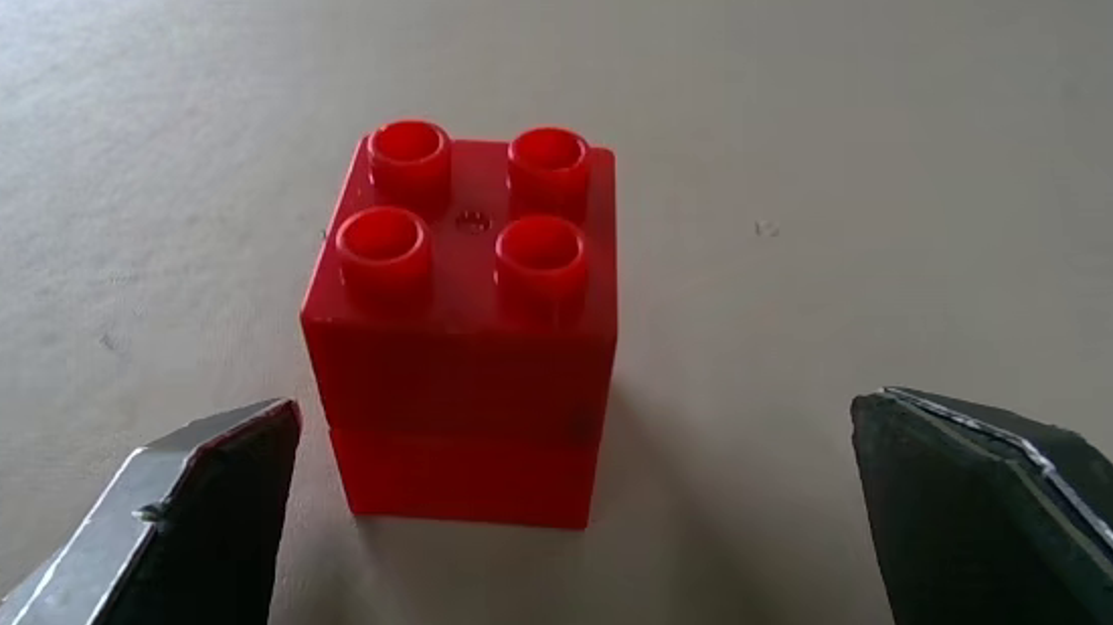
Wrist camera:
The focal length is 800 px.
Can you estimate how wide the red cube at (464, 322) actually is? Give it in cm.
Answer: about 3.3 cm
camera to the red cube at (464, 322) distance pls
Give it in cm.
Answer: about 8.5 cm
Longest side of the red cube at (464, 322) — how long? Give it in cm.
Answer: about 5.0 cm
